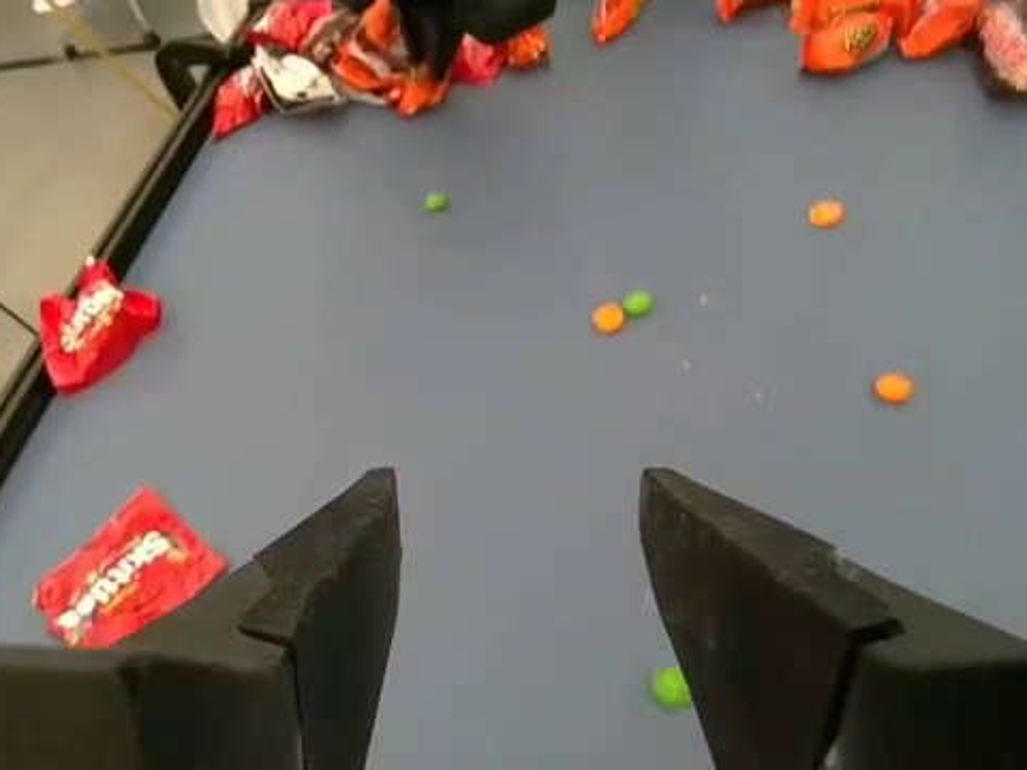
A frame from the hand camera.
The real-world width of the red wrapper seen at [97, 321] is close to 6.7 centimetres.
